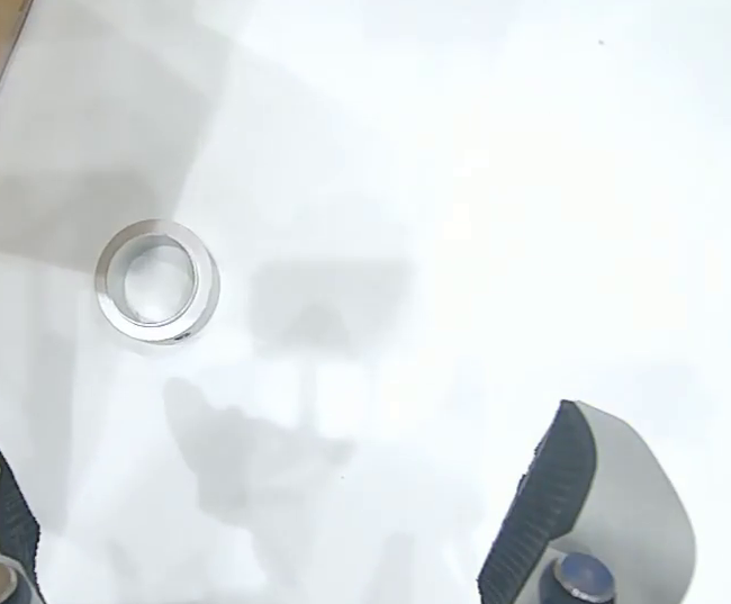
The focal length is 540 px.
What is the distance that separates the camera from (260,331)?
0.758 ft

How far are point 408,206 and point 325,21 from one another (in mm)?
89

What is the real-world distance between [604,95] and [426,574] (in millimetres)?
213

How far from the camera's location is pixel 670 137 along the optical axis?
0.809ft

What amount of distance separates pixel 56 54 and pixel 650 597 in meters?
0.293

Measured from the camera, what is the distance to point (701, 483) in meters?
0.227

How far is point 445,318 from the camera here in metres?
0.234

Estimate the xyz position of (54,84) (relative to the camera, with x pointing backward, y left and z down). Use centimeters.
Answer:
(-24.5, 14.1, -9.8)

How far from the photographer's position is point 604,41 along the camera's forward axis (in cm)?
25.1

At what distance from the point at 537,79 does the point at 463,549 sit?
0.199 m

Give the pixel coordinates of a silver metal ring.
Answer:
(156, 281)

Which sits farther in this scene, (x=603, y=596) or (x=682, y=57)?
(x=682, y=57)

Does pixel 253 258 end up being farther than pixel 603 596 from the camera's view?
Yes

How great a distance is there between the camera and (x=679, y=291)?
238 mm

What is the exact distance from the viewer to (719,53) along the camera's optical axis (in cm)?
25.2

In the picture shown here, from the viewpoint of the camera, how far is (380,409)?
22.8 cm

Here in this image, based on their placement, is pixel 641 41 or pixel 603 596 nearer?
pixel 603 596

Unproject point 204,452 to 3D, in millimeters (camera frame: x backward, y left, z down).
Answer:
(-223, 68, 65)
